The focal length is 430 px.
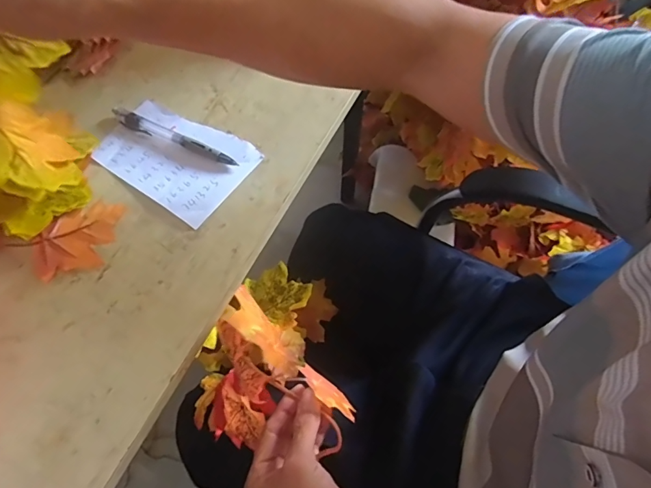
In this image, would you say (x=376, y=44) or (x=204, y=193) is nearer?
(x=376, y=44)

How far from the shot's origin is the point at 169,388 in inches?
12.21

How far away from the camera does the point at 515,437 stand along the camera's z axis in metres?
0.365

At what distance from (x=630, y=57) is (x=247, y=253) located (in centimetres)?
27.7

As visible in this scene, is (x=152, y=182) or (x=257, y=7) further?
(x=152, y=182)

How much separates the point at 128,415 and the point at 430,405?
0.312 metres

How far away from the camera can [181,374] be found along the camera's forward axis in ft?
1.046

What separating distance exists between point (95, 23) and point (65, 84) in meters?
0.215

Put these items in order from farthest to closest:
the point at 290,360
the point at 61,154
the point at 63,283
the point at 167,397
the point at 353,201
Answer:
the point at 353,201, the point at 290,360, the point at 61,154, the point at 63,283, the point at 167,397

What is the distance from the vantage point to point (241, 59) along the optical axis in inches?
11.99

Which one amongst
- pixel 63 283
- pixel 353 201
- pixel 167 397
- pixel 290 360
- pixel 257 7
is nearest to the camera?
pixel 257 7

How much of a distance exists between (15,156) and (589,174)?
0.417m

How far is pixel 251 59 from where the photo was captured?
0.303m

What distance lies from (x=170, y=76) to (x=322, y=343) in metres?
0.397

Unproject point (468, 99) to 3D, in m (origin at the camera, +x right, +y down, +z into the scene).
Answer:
(0.094, -0.094, 0.279)

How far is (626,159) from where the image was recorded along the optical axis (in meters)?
0.235

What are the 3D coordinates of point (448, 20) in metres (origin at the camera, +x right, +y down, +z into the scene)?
(0.077, -0.139, 0.266)

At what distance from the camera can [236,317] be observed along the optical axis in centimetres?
33.5

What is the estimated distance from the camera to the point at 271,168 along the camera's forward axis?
387mm

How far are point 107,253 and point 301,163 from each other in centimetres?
18.2

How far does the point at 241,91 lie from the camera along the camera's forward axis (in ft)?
1.392

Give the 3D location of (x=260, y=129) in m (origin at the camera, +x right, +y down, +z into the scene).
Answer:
(-0.062, -0.109, 0.405)

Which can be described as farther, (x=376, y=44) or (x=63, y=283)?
(x=63, y=283)
